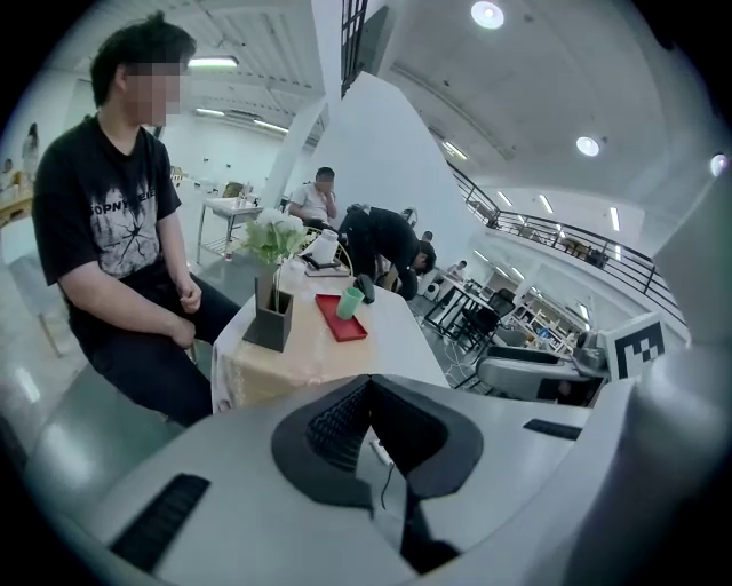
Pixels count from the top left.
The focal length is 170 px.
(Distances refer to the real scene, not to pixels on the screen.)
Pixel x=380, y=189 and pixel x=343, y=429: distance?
about 365 cm
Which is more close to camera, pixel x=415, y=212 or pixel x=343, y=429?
pixel x=343, y=429
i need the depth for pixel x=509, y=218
about 433 cm
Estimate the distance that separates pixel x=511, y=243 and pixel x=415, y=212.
about 345 cm
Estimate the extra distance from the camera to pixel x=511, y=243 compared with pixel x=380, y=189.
about 115 cm
